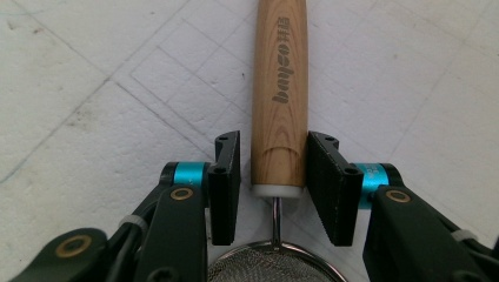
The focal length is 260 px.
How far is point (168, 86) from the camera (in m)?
0.123
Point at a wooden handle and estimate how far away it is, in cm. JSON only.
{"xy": [281, 49], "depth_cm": 10.9}
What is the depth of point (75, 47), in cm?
12.8
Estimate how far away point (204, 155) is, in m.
0.115
